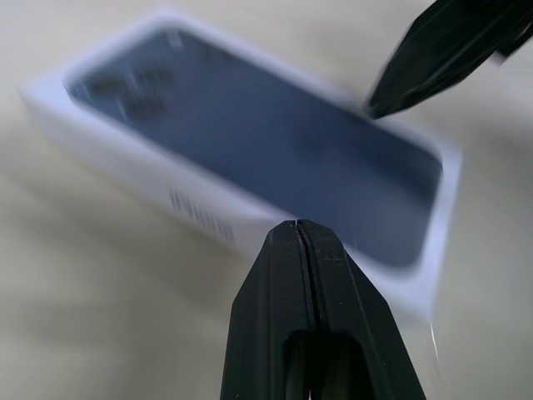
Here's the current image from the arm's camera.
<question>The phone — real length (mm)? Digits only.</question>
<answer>141</answer>
